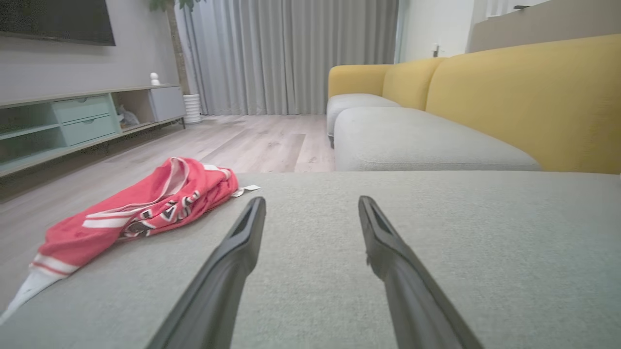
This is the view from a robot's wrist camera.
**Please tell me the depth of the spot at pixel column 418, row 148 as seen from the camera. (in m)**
From where the picture was taken, the spot at pixel column 418, row 148 is about 0.72 metres away.

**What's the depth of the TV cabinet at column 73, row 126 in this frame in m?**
The depth of the TV cabinet at column 73, row 126 is 1.52 metres.

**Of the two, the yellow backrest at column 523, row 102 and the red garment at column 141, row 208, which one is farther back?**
Of the pair the yellow backrest at column 523, row 102 and the red garment at column 141, row 208, the one farther out is the yellow backrest.

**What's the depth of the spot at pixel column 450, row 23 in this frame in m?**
The depth of the spot at pixel column 450, row 23 is 1.84 metres.

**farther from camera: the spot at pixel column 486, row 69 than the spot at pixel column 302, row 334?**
Yes.

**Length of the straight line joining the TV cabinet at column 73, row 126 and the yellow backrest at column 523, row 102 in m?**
Measured in 3D, the distance from the TV cabinet at column 73, row 126 to the yellow backrest at column 523, row 102 is 2.44 metres.

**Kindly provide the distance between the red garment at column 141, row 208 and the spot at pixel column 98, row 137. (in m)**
From the red garment at column 141, row 208 to the spot at pixel column 98, row 137 it is 1.97 metres.

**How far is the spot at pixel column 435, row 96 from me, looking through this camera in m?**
The distance from the camera to the spot at pixel column 435, row 96 is 1.47 metres.

